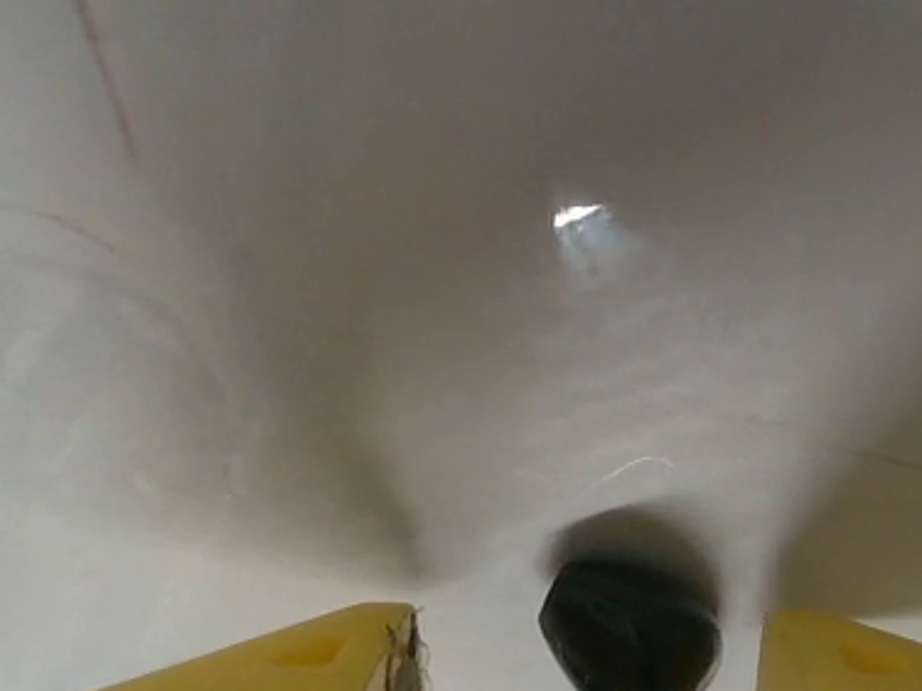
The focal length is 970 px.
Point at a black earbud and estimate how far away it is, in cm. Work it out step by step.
Position in the image: (633, 650)
Edge pixels: (575, 688), (697, 593)
Span in pixels = √((697 − 575)² + (688 − 593)²) = 155 px
Physical span ≈ 1.5 cm
Distance from the camera = focal length × physical span ÷ span in pixels = 970 × 1.5 ÷ 155 = 9.4 cm
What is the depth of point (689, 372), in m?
0.075
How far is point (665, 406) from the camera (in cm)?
7.8
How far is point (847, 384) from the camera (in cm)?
7.5
